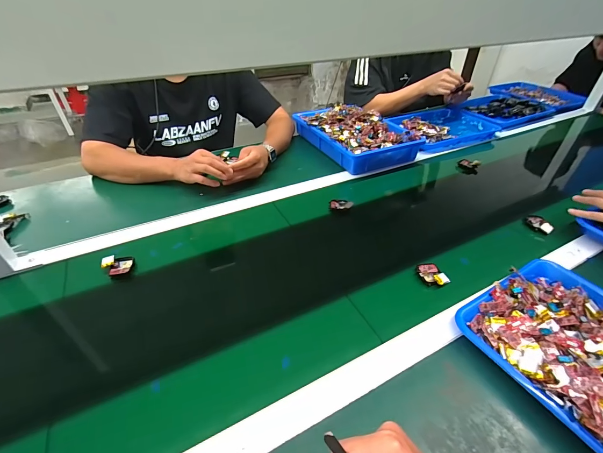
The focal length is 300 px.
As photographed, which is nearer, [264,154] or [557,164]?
[264,154]

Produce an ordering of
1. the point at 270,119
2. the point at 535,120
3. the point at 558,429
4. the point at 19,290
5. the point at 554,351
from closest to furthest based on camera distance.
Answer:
the point at 558,429 < the point at 554,351 < the point at 19,290 < the point at 270,119 < the point at 535,120

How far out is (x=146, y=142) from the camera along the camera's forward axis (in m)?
0.867

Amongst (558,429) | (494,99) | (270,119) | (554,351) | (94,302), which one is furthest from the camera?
(494,99)

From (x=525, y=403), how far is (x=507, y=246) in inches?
13.06

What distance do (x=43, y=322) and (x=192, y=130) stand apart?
1.997 feet

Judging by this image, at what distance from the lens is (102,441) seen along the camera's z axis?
333 mm

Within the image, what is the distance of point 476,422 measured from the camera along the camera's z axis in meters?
0.350

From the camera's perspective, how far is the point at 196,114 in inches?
35.79

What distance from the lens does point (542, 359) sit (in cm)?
37.1

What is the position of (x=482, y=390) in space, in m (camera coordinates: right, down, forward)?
(0.222, 0.201, 0.372)

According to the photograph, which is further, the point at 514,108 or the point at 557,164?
the point at 557,164

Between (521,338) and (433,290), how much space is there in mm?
134

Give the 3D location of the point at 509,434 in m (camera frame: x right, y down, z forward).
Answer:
(0.234, 0.234, 0.340)

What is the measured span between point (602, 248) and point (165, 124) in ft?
3.468

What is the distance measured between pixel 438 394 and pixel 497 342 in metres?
0.108

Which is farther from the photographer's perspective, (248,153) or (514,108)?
(514,108)

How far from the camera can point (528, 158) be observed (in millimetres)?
1585

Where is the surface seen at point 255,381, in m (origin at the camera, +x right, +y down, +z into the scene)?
(-0.059, 0.197, 0.387)

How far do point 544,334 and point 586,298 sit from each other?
105 mm

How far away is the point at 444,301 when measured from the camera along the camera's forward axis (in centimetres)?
49.2

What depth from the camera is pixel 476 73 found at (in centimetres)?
197.9

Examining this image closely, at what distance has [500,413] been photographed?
0.355 m
